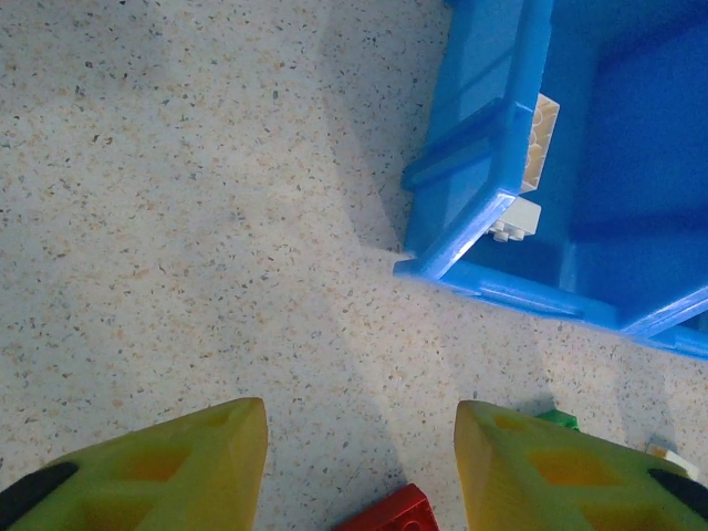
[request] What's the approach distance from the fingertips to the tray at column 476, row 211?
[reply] Close to 0.107 meters.
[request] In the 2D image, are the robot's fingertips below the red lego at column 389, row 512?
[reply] No.
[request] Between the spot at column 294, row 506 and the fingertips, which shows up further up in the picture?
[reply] The fingertips are further up in the picture.
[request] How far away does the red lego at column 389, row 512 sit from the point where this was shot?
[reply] Depth: 0.251 meters.
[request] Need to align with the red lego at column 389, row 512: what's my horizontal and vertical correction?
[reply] 0.018 meters right and 0.171 meters down in the gripper's frame.
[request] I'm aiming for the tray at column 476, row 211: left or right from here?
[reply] Easy: right.
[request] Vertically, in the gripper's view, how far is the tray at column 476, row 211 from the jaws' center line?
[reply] You need 0.010 meters up.
